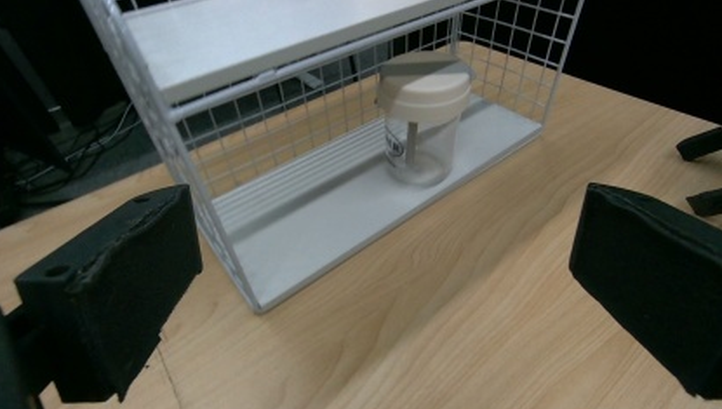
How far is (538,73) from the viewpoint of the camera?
0.601m

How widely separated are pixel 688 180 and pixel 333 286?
1.308 ft

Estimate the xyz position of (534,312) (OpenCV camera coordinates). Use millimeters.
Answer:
(140, 87, 302)

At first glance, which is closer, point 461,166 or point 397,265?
point 397,265

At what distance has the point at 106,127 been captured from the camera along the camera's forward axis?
182.3cm

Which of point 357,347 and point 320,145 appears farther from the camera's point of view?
point 320,145

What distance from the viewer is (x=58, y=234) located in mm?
390

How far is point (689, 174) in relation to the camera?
0.414m

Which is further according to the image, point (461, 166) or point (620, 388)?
point (461, 166)

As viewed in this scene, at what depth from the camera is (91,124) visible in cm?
183.8

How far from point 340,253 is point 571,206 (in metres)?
0.243

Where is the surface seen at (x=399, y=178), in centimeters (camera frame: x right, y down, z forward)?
(4.0, -2.7, 39.1)

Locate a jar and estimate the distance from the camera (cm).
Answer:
(421, 119), 32.3 cm

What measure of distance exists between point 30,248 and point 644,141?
2.303 ft

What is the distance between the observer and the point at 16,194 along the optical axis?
1462 millimetres

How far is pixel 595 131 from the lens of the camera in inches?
18.94

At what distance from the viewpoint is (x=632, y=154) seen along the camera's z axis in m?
0.445

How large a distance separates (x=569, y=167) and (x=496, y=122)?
10.1cm
